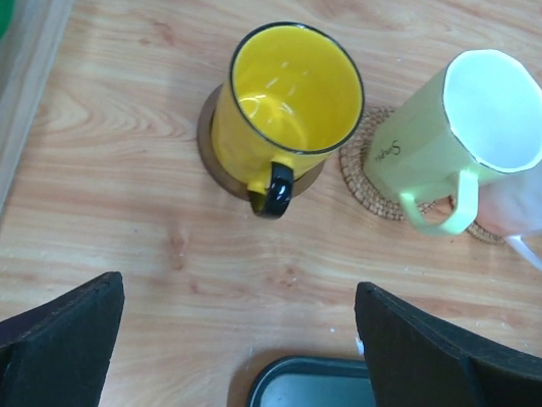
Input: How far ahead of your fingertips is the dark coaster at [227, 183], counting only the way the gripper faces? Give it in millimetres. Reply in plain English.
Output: Counting only the direction the gripper points, the dark coaster at [227, 183] is ahead of the jaw tips by 150mm.
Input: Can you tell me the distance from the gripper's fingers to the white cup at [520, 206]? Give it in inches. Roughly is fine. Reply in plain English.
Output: From the fingertips, the distance to the white cup at [520, 206] comes to 11in.
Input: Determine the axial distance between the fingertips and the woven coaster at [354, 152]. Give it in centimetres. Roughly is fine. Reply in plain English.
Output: In the pointing direction, the distance still to close between the jaws and the woven coaster at [354, 152] is 20cm.
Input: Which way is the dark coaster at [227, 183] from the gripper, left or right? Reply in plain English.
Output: Relative to my fingers, the dark coaster at [227, 183] is on my left.
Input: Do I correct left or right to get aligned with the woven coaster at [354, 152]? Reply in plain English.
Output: Aligning the TCP with the woven coaster at [354, 152] requires a shift to the right.
